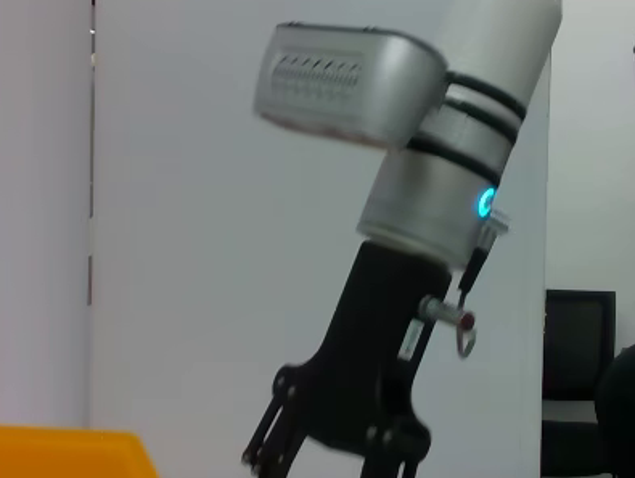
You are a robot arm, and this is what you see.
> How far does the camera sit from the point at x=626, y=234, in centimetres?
roughly 272.6 cm
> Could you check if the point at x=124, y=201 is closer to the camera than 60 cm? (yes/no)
no
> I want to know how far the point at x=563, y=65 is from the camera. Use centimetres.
roughly 275.3 cm
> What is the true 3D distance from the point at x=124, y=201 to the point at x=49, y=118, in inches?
roughly 4.0 in
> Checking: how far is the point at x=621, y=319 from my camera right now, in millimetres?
roughly 2716 mm
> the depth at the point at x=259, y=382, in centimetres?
roughly 85.5 cm
